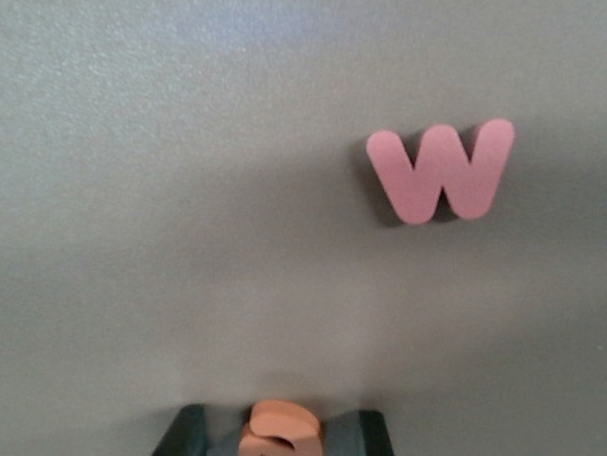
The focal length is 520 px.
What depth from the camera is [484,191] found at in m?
0.130

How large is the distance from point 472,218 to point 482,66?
39 mm

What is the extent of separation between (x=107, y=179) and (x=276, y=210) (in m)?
0.047

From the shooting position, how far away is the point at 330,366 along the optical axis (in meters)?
0.149

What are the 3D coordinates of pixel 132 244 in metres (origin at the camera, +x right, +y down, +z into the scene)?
(-0.048, 0.005, 0.145)

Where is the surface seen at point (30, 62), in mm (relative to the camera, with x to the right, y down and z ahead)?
(-71, -43, 138)

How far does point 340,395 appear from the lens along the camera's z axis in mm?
151

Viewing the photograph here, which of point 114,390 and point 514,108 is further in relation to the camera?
point 114,390

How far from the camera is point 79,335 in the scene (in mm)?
151

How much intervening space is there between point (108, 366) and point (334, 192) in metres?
0.084

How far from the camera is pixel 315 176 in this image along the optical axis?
5.47 inches

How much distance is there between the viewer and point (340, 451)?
154 mm

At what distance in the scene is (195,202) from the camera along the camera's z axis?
142 millimetres

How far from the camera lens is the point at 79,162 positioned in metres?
0.142

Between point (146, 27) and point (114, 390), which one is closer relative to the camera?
point (146, 27)

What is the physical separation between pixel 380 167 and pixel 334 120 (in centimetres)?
1.8

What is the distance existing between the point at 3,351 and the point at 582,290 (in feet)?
0.555

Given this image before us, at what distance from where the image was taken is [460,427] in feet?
0.494

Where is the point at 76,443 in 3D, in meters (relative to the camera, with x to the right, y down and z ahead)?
(-0.071, 0.067, 0.159)

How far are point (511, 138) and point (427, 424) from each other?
8.6cm
